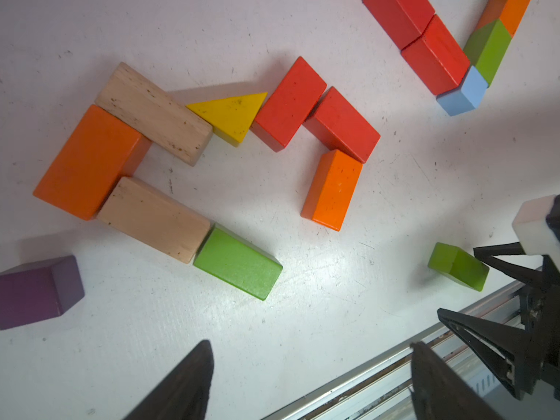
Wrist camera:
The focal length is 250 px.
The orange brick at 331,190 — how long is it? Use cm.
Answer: 5.9 centimetres
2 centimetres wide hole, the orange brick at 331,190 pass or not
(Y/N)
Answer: N
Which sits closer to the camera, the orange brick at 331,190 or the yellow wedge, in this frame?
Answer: the yellow wedge
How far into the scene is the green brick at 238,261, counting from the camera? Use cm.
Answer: 18.2 centimetres
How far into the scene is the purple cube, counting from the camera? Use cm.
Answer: 14.1 centimetres
